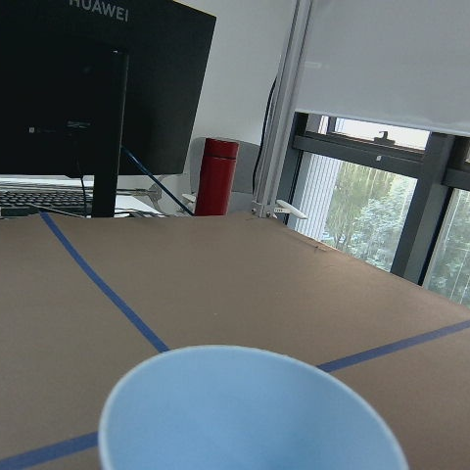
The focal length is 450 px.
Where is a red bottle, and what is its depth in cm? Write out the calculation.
Location: (218, 157)
Edges: (200, 176), (232, 181)
Size in pixels = sqrt((232 - 200)^2 + (181 - 176)^2) = 32 px
Physical size ≈ 6.1 cm
Depth = focal length * physical size / size in pixels = 450 * 6.1 / 32 = 85.8 cm
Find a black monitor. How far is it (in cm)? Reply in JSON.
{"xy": [9, 88], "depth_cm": 64.2}
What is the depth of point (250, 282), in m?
0.505
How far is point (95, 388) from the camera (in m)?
0.290
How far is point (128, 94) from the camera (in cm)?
77.6
